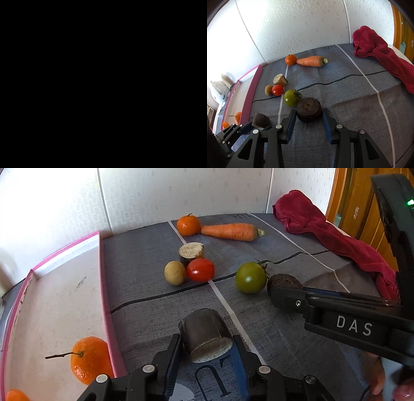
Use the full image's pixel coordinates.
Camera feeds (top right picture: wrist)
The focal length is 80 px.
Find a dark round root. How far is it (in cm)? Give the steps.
Location: (309, 110)
Opposite edges: (296, 114), (320, 105)
Size in pixels = √((320 − 296)² + (114 − 105)²) = 26 px
Physical size ≈ 3.8 cm
Depth = focal length × physical size / size in pixels = 80 × 3.8 / 26 = 11.7 cm
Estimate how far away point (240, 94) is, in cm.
25.6
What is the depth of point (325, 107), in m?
0.13
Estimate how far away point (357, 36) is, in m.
0.19
